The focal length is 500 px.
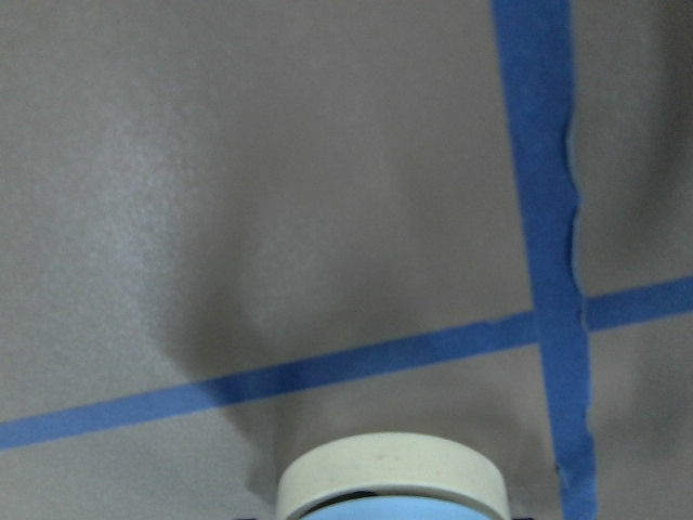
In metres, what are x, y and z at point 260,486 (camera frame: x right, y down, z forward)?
(-0.028, 0.073, 0.164)

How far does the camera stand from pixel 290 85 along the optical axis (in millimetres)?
83

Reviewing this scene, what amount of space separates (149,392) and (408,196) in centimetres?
9.0

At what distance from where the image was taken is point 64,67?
0.272 feet

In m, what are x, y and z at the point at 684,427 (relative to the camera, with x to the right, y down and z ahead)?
(0.097, 0.047, 0.143)

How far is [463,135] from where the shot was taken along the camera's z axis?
0.088 meters

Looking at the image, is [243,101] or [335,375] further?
[335,375]

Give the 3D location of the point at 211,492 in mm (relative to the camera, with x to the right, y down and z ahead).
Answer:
(-45, 76, 166)

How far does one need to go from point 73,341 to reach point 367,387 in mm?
75

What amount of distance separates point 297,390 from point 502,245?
6.6cm

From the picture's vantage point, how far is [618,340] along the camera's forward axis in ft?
0.401

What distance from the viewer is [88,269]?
108 millimetres

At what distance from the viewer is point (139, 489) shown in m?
0.166

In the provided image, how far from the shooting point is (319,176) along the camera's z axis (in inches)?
3.66

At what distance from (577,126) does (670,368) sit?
77 mm

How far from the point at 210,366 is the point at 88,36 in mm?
80

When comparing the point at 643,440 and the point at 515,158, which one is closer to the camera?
the point at 515,158

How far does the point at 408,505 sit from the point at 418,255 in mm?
65

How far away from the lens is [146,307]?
11.6 centimetres

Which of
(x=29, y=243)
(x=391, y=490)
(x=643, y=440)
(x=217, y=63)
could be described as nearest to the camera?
(x=217, y=63)

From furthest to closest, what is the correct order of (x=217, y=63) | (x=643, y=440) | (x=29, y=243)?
(x=643, y=440), (x=29, y=243), (x=217, y=63)

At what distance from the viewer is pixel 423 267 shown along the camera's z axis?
0.349 feet
